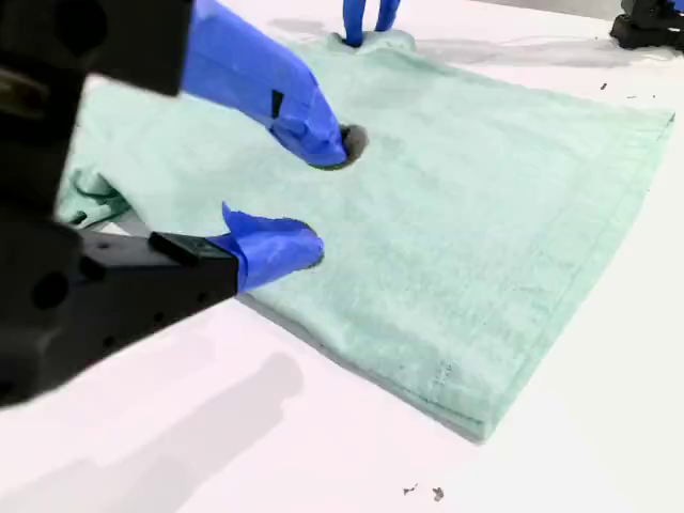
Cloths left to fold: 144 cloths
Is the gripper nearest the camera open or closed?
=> Open
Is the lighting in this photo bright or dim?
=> Very bright
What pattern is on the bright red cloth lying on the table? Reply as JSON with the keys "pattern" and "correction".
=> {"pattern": null, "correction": "The cloth on the table is pale green, not bright red, and it looks plain."}
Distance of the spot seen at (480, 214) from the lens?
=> 26.7 centimetres
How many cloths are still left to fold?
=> There are 144 cloths left to fold.
